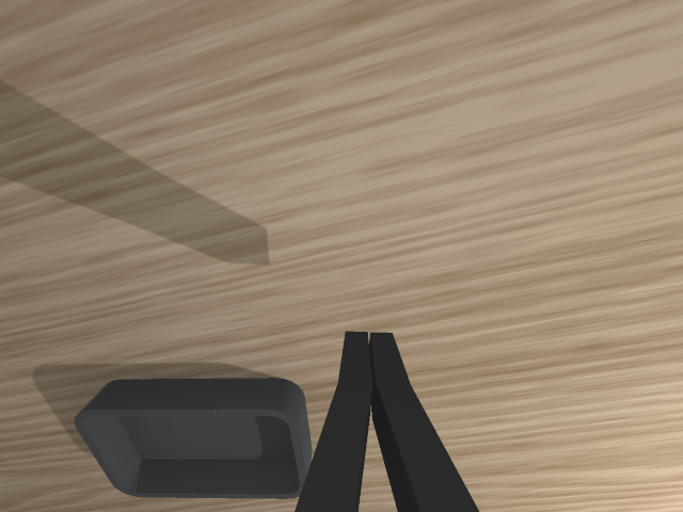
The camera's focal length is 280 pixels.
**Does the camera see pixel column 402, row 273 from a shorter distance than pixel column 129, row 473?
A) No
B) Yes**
B) Yes

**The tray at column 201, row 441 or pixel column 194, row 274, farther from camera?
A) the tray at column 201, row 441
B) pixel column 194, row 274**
A) the tray at column 201, row 441

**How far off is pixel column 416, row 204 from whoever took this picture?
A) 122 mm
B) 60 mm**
A) 122 mm

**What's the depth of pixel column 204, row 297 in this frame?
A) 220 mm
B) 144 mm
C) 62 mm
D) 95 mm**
B) 144 mm

